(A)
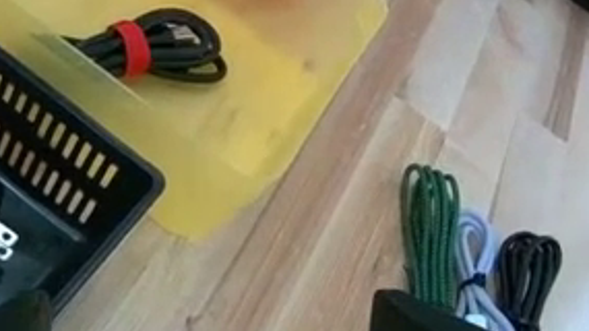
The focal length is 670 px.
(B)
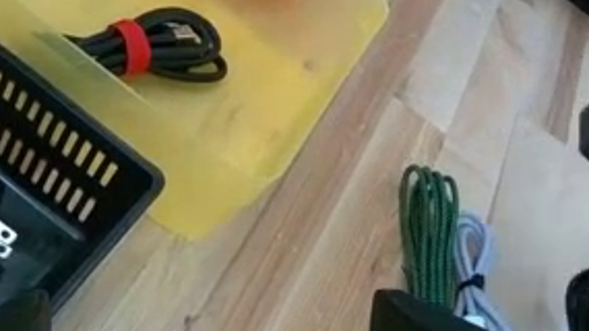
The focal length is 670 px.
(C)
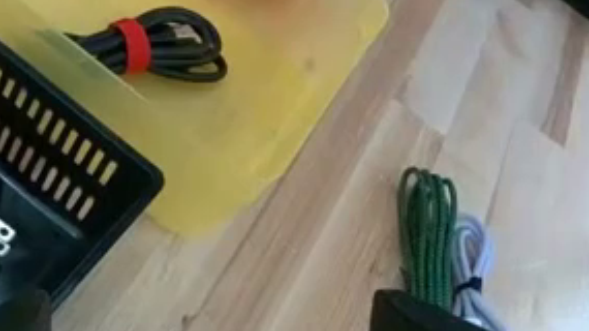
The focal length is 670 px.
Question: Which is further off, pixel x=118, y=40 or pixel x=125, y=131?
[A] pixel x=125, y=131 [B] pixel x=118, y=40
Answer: [B] pixel x=118, y=40

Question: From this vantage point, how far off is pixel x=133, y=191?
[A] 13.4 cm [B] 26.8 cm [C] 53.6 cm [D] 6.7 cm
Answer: [B] 26.8 cm

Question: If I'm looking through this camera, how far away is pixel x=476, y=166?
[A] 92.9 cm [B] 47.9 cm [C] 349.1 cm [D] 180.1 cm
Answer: [B] 47.9 cm

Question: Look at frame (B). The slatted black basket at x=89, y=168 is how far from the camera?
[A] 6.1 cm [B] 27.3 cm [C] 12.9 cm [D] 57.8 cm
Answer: [B] 27.3 cm

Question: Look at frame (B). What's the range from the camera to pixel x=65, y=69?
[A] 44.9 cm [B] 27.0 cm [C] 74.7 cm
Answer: [B] 27.0 cm

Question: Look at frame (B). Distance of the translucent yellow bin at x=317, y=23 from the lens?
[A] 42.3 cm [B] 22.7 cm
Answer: [A] 42.3 cm

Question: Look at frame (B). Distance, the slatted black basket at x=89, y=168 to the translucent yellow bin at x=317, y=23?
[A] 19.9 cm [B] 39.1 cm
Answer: [A] 19.9 cm

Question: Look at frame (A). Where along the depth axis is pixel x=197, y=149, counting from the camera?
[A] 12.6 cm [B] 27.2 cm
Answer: [B] 27.2 cm

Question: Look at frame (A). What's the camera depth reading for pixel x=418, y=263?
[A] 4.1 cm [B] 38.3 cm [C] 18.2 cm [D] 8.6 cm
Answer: [B] 38.3 cm

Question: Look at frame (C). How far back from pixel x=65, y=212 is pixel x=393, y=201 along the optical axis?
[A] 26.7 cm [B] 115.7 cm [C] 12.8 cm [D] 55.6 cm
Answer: [C] 12.8 cm

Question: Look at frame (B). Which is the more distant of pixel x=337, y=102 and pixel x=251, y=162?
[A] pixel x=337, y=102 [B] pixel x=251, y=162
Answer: [A] pixel x=337, y=102

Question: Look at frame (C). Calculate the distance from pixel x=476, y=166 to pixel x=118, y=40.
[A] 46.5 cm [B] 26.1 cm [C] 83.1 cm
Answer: [B] 26.1 cm

